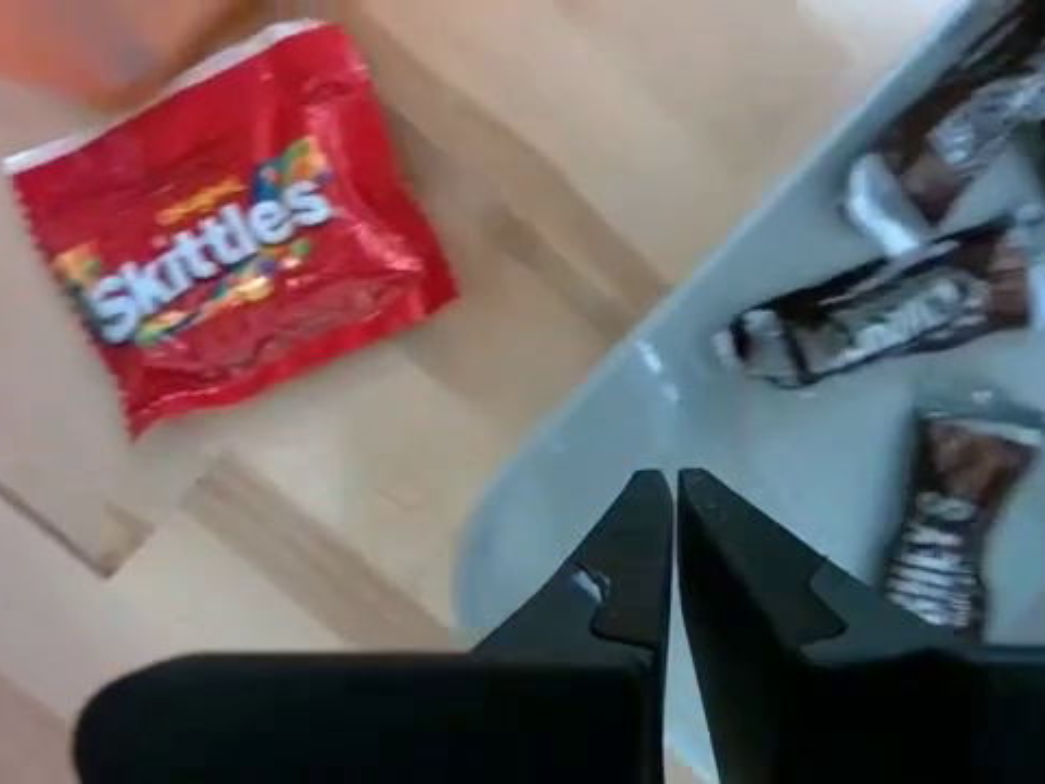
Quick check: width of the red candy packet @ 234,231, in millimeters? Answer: I'd estimate 80 millimeters.
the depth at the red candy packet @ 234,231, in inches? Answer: It's about 6 inches away.
